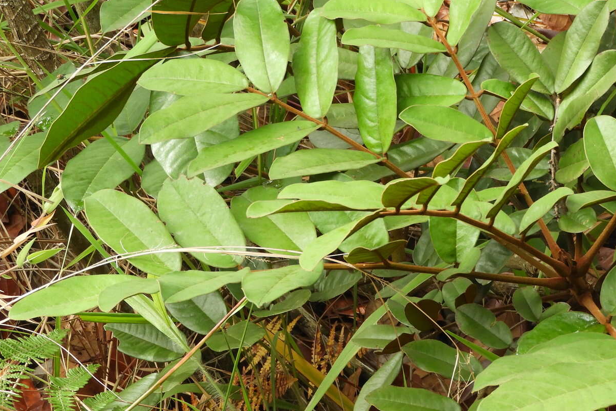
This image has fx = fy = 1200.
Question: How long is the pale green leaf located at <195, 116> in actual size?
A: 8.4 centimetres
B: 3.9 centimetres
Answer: A: 8.4 centimetres

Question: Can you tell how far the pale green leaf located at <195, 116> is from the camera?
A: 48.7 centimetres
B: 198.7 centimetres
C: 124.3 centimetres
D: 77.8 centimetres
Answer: D: 77.8 centimetres

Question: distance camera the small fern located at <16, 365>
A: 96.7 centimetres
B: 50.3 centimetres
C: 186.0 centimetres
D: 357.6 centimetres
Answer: A: 96.7 centimetres

